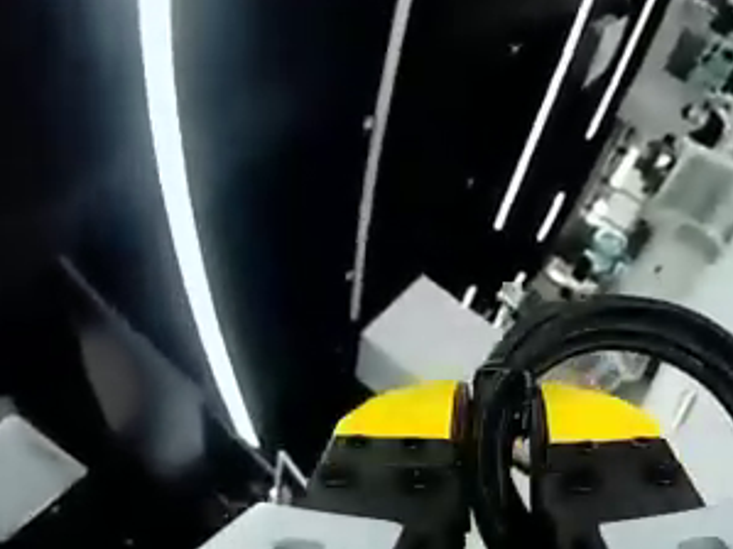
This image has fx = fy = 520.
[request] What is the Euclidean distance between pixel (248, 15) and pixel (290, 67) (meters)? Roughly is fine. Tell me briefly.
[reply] About 0.4 m, straight-line.
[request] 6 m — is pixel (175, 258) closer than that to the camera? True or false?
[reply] True.
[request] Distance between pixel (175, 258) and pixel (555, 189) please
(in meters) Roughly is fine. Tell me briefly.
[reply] Around 3.9 m.
